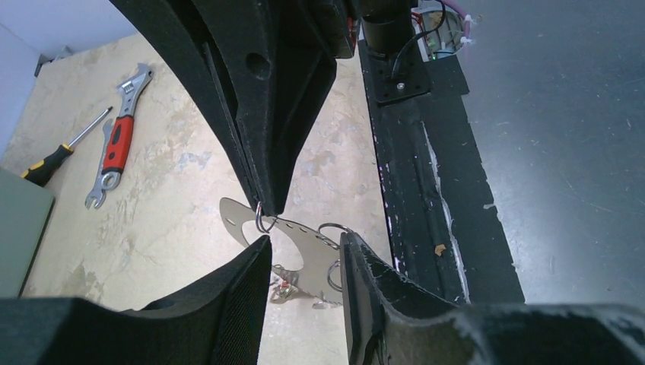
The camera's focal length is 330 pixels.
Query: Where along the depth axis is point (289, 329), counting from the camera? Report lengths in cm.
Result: 34.7 centimeters
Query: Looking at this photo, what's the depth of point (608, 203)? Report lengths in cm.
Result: 30.8 centimeters
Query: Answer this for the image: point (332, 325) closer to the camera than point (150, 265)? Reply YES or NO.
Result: YES
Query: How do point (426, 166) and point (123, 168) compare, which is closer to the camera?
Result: point (426, 166)
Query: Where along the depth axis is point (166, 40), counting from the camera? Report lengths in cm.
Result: 10.2 centimeters
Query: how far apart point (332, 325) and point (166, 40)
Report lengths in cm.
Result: 30.8 centimeters
